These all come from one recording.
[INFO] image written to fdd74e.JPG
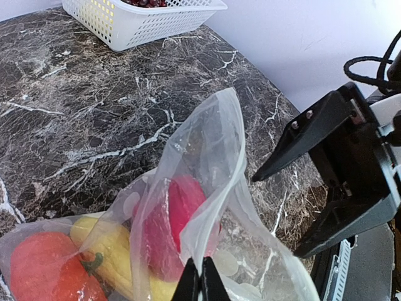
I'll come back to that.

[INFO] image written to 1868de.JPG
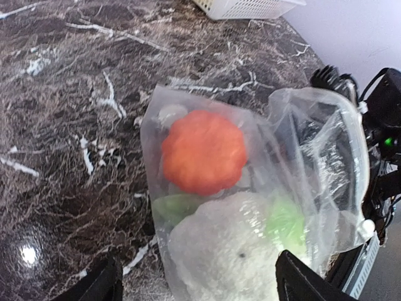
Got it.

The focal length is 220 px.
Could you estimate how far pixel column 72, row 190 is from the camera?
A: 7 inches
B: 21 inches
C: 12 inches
A: 7 inches
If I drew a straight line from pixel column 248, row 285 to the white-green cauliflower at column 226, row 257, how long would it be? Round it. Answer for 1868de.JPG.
1 inch
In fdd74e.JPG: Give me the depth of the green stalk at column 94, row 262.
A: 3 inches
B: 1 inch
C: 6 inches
C: 6 inches
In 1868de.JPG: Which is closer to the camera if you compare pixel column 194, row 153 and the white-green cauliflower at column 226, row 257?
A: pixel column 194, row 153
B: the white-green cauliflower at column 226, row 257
B: the white-green cauliflower at column 226, row 257
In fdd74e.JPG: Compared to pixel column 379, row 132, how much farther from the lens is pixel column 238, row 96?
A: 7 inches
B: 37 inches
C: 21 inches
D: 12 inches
D: 12 inches
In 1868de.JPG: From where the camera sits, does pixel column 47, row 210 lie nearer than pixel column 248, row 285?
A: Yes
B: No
B: No
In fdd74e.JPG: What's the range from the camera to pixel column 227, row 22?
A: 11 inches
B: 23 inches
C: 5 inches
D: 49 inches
B: 23 inches
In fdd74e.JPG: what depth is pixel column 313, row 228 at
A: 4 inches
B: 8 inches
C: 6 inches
C: 6 inches
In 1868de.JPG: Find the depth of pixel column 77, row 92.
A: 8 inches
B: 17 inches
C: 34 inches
A: 8 inches
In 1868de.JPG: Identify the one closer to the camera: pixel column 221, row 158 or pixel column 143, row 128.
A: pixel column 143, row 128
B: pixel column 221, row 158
B: pixel column 221, row 158
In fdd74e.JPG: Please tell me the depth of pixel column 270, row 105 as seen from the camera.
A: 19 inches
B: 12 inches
A: 19 inches
